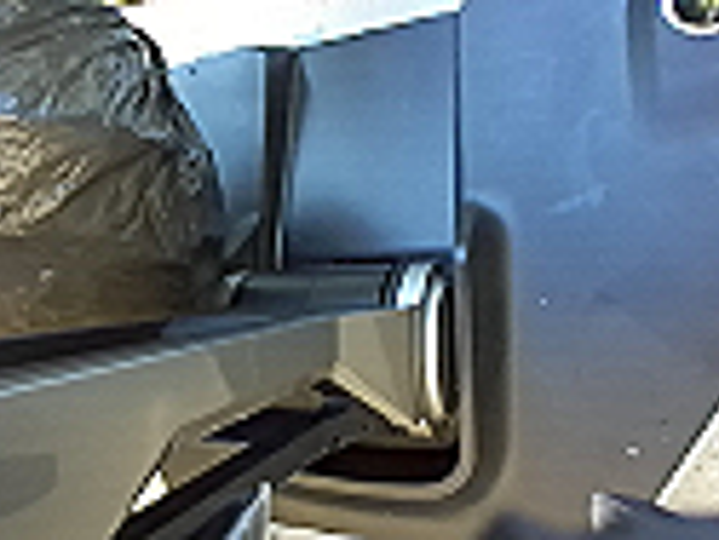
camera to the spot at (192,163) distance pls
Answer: About 12.8 inches.
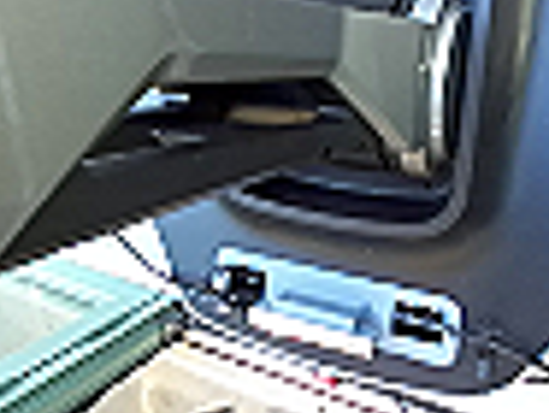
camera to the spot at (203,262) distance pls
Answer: About 22.1 inches.
